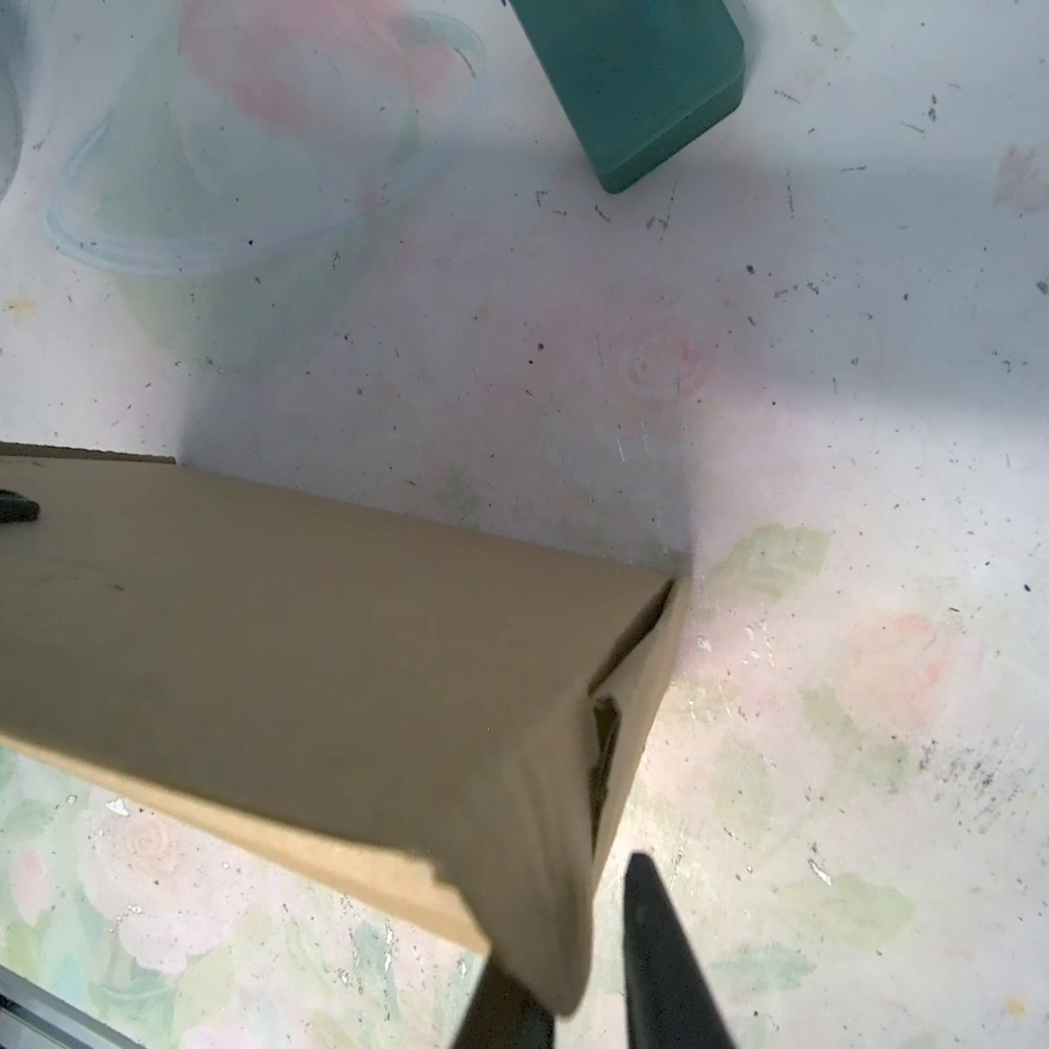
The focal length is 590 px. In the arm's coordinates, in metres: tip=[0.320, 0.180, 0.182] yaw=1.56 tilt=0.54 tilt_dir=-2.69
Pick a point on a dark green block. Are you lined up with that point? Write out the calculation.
Dark green block: at (642, 63)
Spot straight below the gripper: (586, 868)
Gap right in the picture: about -0.011 m, after correcting for the viewing angle (in raw pixels, the point is right of the landing spot)
Gap up in the picture: about 0.233 m
Picture right, in the arm's axes = (cos(yaw), sin(yaw)) = (cos(1.56), sin(1.56)) = (0.011, 1.000)
Picture up, in the arm's axes = (-sin(yaw), cos(yaw)) = (-1.000, 0.011)
Move = gap right * picture right + gap up * picture up = -0.011 * (0.011, 1.000) + 0.233 * (-1.000, 0.011) = (-0.233, -0.008) m
Goal = tip + move = (0.320, 0.180) + (-0.233, -0.008) = (0.087, 0.172) m
Length of the move = sqrt((-0.233)^2 + (-0.008)^2) = 0.233 m
Lined up (within 0.02 m)? 0.233 >= 0.02, so no
